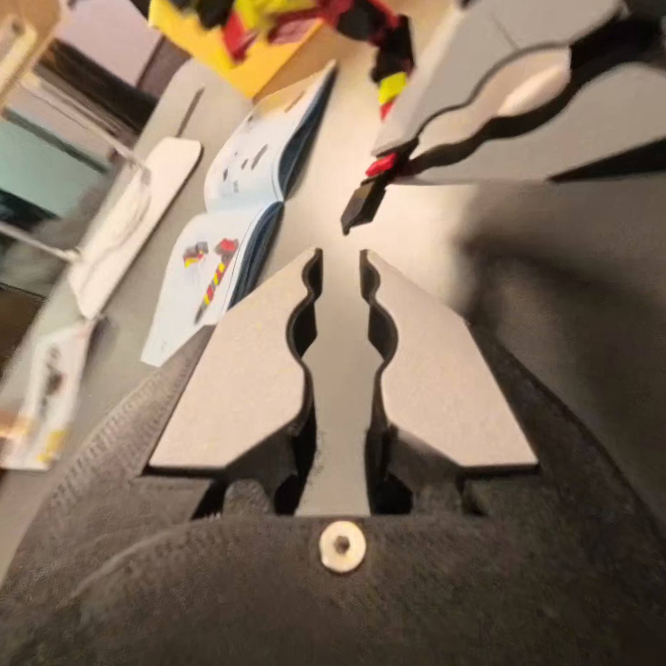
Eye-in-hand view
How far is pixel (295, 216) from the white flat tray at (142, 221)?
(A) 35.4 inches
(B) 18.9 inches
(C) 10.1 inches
(C) 10.1 inches
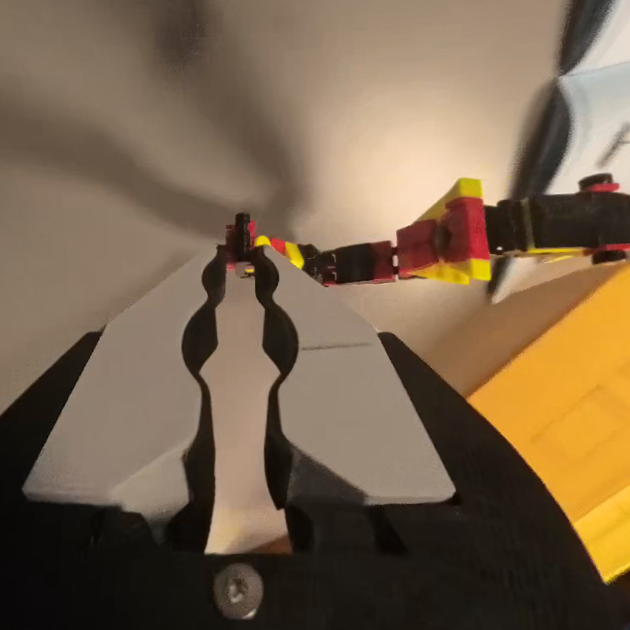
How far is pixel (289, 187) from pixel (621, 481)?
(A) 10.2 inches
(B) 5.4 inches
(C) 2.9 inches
(A) 10.2 inches
